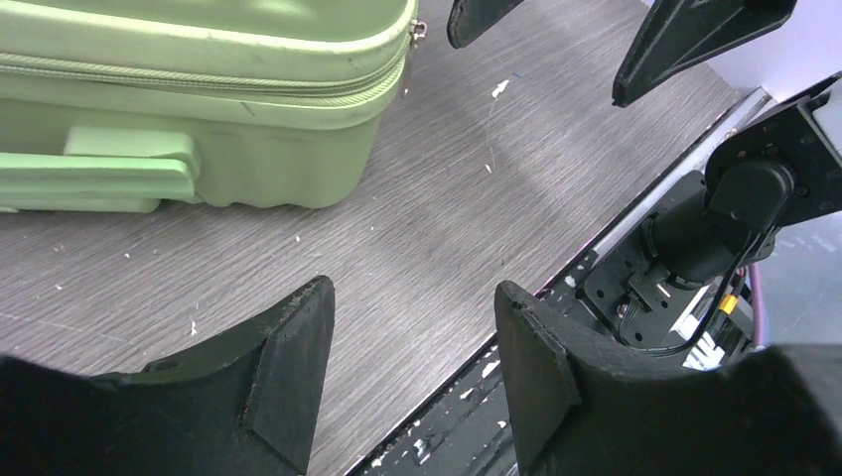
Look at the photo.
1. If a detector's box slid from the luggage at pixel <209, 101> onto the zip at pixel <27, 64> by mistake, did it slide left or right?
left
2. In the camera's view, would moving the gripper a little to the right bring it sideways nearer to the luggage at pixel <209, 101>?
no
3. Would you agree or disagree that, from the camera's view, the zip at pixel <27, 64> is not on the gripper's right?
agree
